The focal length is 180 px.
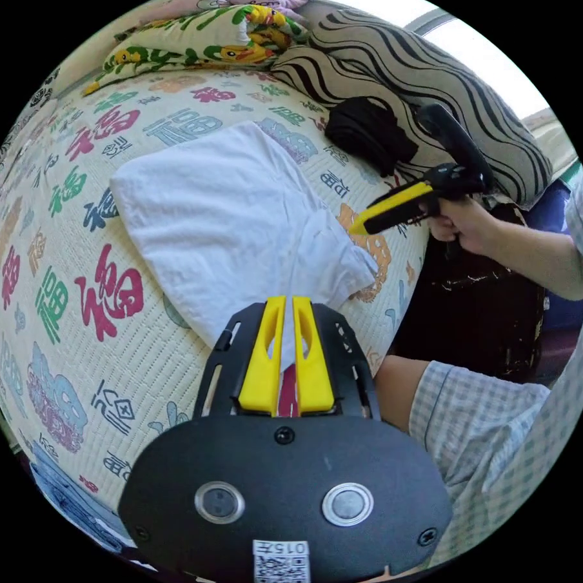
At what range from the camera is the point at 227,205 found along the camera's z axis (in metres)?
0.219

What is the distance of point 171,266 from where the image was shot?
0.179 metres

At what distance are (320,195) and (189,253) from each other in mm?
280

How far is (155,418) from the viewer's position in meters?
0.136

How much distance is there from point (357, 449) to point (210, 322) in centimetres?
18.2

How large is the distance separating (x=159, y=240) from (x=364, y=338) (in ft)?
1.080

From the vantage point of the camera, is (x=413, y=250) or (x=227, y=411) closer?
(x=227, y=411)

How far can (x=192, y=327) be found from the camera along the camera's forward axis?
177 millimetres

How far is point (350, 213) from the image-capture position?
1.213 ft

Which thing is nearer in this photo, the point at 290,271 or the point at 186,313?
the point at 186,313

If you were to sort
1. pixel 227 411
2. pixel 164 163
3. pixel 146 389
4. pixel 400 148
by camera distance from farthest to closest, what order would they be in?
pixel 400 148, pixel 164 163, pixel 146 389, pixel 227 411

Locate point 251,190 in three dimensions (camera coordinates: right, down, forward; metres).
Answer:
(-0.058, -0.147, 0.238)

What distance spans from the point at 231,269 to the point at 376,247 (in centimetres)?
30.9

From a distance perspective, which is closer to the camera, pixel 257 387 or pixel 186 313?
pixel 257 387

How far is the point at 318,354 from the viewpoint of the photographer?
0.262 ft

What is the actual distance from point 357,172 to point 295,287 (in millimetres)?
435

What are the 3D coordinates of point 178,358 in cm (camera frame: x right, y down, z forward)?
(-12.1, 7.2, 16.4)

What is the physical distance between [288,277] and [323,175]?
0.292m

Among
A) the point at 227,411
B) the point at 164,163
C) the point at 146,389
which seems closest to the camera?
the point at 227,411

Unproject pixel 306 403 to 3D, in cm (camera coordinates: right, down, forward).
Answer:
(0.5, 4.2, 6.1)

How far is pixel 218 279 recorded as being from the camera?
0.652 feet

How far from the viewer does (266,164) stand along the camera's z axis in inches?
10.48

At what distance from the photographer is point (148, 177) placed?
180 millimetres
